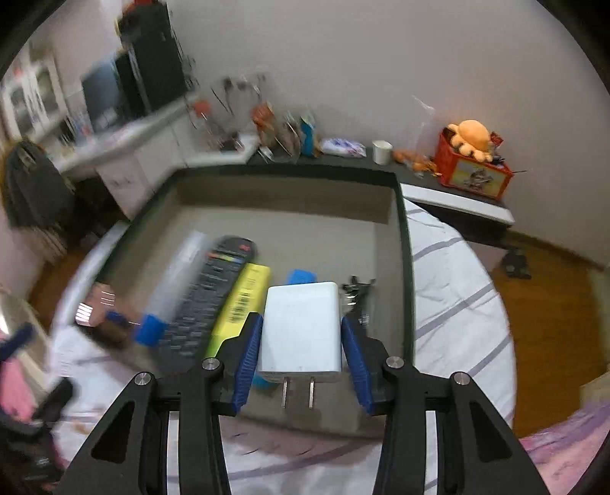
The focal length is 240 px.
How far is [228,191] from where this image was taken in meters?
0.276

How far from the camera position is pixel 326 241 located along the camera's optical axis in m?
0.241

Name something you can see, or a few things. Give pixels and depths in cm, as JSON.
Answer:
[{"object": "white charger", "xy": [301, 328], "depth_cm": 10.8}]

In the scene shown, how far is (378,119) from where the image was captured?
2.798ft

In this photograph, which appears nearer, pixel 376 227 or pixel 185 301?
pixel 185 301

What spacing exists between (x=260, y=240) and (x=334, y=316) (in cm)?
15.9

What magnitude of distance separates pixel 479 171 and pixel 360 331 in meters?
0.977

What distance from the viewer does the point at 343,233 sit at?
0.247 meters

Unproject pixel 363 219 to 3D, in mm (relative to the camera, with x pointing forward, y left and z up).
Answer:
(256, -70, 47)

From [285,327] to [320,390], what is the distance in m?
0.082

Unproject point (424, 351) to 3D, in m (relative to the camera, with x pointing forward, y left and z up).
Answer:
(0.165, -0.102, -0.075)

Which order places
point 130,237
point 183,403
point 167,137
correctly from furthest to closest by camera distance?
1. point 167,137
2. point 130,237
3. point 183,403

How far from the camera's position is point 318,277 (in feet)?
0.711

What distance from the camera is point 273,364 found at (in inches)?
3.86

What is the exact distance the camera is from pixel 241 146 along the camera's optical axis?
0.946 m

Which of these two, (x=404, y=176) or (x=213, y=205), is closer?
(x=213, y=205)

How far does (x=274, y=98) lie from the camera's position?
0.888 m
